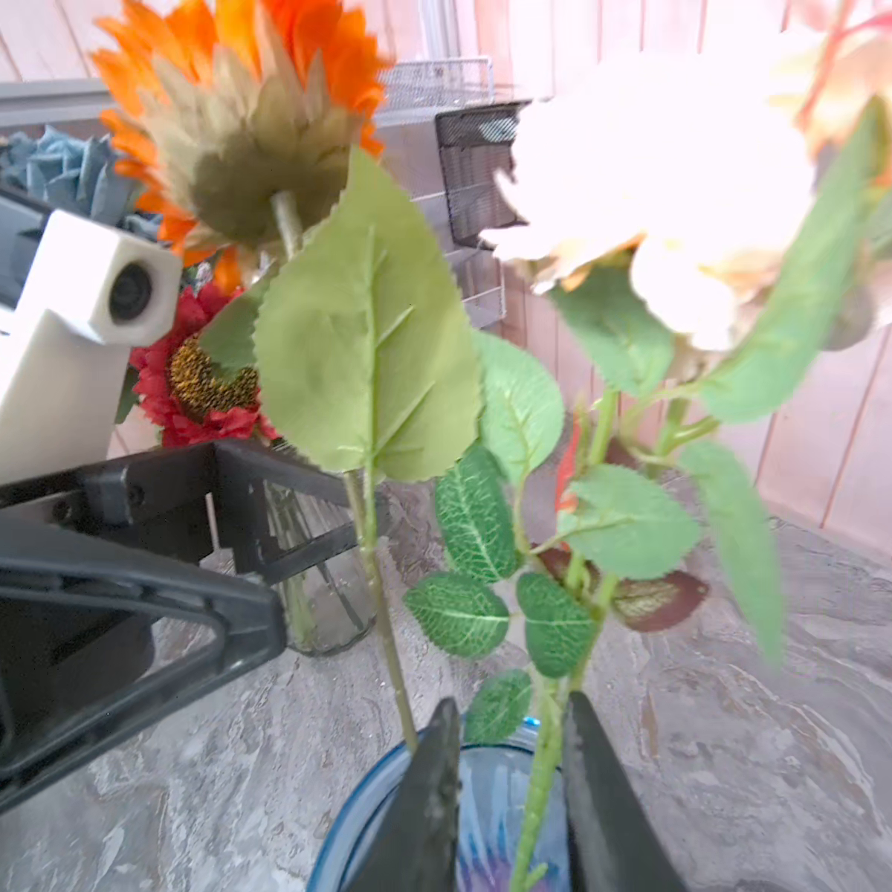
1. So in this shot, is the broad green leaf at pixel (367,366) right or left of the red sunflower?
right
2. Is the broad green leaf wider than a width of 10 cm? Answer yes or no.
no
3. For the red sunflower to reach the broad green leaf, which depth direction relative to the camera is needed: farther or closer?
closer
